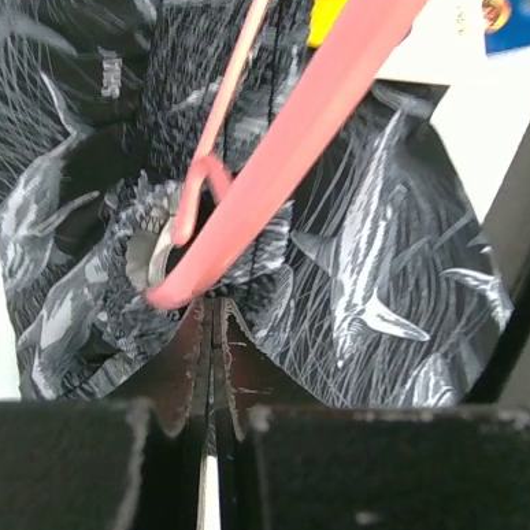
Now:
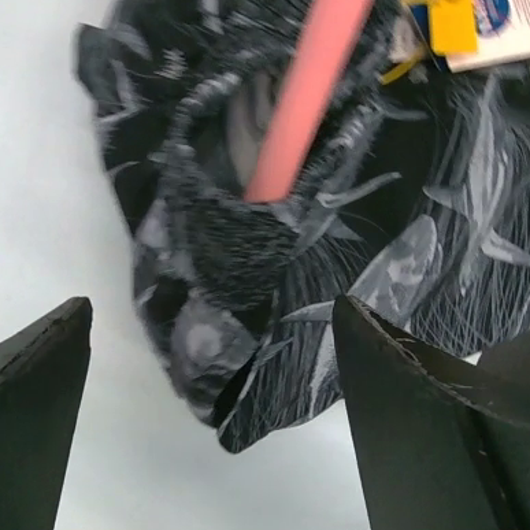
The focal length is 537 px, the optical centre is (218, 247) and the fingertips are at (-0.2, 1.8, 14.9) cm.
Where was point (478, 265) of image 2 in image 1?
[361, 337]
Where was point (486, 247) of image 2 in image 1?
[372, 320]
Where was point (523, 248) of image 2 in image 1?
[418, 324]
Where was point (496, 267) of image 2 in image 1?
[384, 341]
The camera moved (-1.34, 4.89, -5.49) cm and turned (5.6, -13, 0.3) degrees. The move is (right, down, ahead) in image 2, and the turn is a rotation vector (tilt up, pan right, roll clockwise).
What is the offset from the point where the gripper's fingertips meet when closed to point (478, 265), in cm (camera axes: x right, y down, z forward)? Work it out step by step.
Match in image 1: (361, 337)
Lens distortion: small
Without the rotation = (361, 337) rotated by (-5.6, 13, -0.3) degrees = (508, 402)
Shift in y = 402 − 265 = 137 px
Pixels from centre = 402 − 247 = 155 px
Depth = (focal length × move down − pixels from centre × move ahead) ÷ shift = (537 × 4.89 − 155 × (-5.49)) ÷ 137 = (2625.93 − (-850.95)) ÷ 137 = 3476.88 ÷ 137 = 25.4 cm
Right of the camera = (x − centre x) × depth ÷ focal length = (478 − 218) × 25.4 ÷ 537 = 12.3 cm
Down from the camera = (y − centre y) × depth ÷ focal length = (265 − 247) × 25.4 ÷ 537 = 0.9 cm
From the fingertips = (right, down, depth) − fingertips = (12.3, 0.9, 25.4) − (-0.2, 1.8, 14.9) = (12.5, -0.9, 10.5) cm
Between the fingers? no
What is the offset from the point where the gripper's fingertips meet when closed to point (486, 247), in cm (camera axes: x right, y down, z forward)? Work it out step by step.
Match in image 1: (372, 320)
Lens distortion: small
Without the rotation = (372, 320) rotated by (-5.6, 13, -0.3) degrees = (521, 384)
Shift in y = 384 − 247 = 137 px
Pixels from centre = 384 − 247 = 137 px
Depth = (focal length × move down − pixels from centre × move ahead) ÷ shift = (537 × 4.89 − 137 × (-5.49)) ÷ 137 = (2625.93 − (-752.13)) ÷ 137 = 3378.06 ÷ 137 = 24.7 cm
Right of the camera ≈ 12.5 cm
Down from the camera ≈ 0.0 cm
From the fingertips = (right, down, depth) − fingertips = (12.5, 0.0, 24.7) − (-0.2, 1.8, 14.9) = (12.7, -1.8, 9.8) cm
Between the fingers? no
